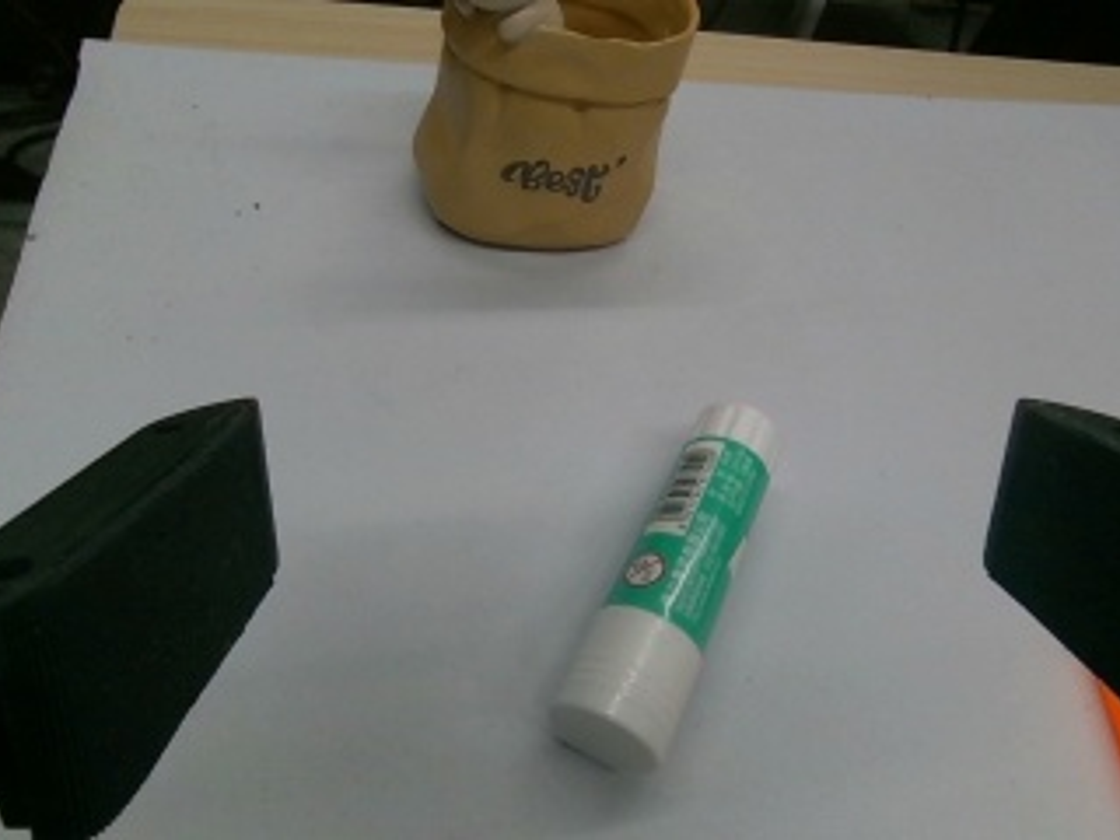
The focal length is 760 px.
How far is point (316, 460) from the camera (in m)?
0.20
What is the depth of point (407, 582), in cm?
18.6
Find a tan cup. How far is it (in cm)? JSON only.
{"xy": [540, 120], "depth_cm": 22.6}
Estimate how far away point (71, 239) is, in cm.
23.1
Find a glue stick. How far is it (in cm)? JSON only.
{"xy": [621, 705], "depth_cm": 15.5}
